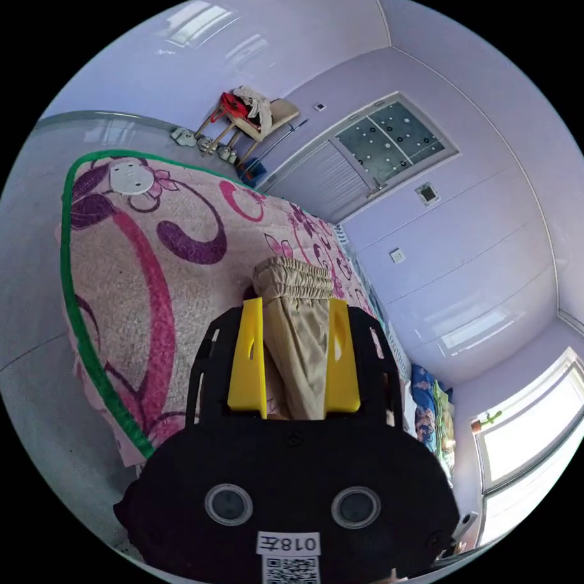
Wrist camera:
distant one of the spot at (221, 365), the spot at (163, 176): the spot at (163, 176)
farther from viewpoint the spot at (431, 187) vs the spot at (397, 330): the spot at (397, 330)
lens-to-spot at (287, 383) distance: 21 cm
